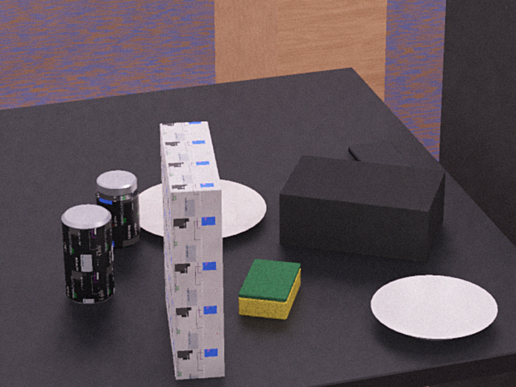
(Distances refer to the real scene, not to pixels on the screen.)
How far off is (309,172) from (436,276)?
0.27 meters

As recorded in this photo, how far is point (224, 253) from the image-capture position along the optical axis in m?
2.52

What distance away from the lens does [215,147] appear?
283.4cm

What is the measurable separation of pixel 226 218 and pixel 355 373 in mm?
453

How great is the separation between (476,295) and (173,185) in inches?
19.21

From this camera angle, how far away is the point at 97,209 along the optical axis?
2375 mm

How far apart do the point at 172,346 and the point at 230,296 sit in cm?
16.0

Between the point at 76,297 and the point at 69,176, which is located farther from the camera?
the point at 69,176

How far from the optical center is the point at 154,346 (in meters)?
2.29

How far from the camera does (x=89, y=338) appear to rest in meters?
2.31

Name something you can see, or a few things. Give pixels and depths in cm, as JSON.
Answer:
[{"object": "plate", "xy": [434, 307], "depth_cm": 237.1}, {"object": "can", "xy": [88, 254], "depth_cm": 235.1}]

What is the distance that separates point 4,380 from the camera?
2.22 m

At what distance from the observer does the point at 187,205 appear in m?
2.11

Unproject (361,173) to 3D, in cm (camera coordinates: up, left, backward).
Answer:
(2.8, -14.9, -256.0)

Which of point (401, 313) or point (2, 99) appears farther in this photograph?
point (2, 99)

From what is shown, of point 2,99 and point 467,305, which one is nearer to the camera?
point 467,305

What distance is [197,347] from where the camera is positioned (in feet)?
7.23

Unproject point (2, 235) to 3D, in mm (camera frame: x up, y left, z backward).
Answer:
(-60, 370, -2572)
